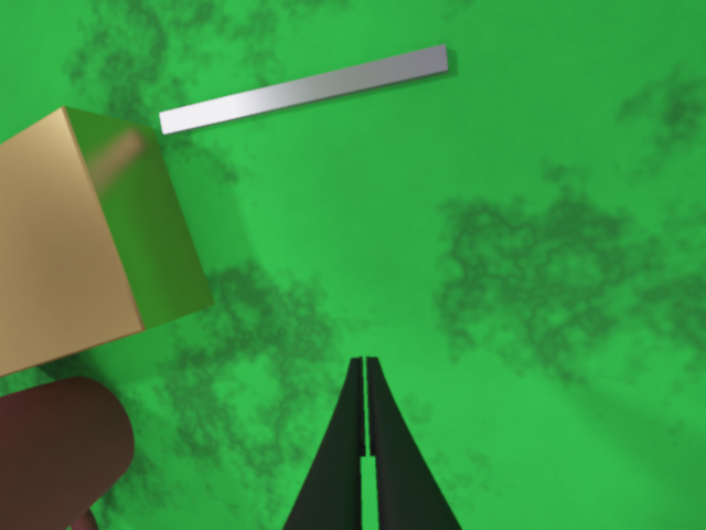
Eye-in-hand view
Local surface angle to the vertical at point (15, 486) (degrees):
1 degree
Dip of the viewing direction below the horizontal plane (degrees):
71 degrees
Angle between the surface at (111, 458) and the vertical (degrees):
8 degrees
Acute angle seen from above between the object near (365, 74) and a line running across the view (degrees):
8 degrees
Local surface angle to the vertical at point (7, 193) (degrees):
90 degrees
